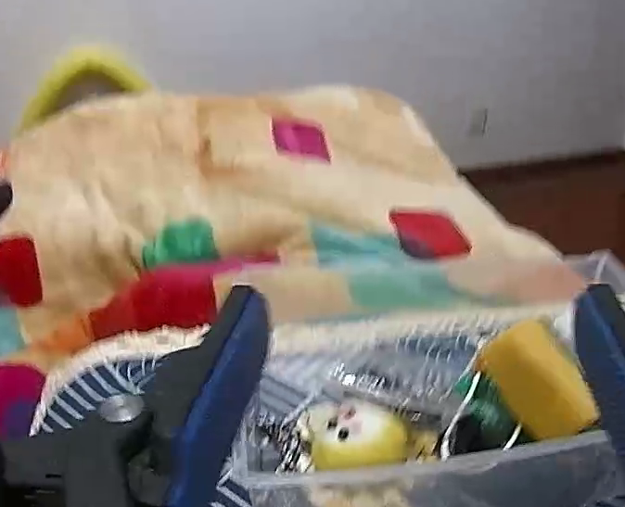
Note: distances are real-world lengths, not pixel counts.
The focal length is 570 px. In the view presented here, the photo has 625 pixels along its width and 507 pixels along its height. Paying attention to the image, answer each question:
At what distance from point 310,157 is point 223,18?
0.852 metres

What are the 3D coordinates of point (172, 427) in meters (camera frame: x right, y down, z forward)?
(-0.023, 0.028, 0.087)

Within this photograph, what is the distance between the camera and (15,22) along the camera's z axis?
1.266 m

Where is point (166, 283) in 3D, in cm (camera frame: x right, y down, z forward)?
(-14.2, 3.2, 54.3)

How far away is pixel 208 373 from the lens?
0.098 metres

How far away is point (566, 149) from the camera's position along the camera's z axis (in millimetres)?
2132

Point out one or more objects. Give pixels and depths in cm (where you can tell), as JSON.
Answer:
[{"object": "clear plastic bin", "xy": [424, 488]}, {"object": "yellow plush toy", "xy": [354, 442], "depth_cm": 26.4}, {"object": "cream blanket", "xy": [229, 201], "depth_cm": 70.0}]

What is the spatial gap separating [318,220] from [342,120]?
27.5cm

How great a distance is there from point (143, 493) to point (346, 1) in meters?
1.638

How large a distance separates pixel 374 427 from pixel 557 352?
9.6 cm

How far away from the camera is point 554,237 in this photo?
5.714 ft

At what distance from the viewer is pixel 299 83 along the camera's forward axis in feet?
5.326

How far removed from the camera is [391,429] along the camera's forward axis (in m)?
0.267

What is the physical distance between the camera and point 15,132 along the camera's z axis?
1418 millimetres

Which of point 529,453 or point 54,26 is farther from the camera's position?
point 54,26

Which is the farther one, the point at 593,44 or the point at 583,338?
the point at 593,44

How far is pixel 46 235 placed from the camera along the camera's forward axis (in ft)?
2.077

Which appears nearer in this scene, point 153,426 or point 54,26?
point 153,426
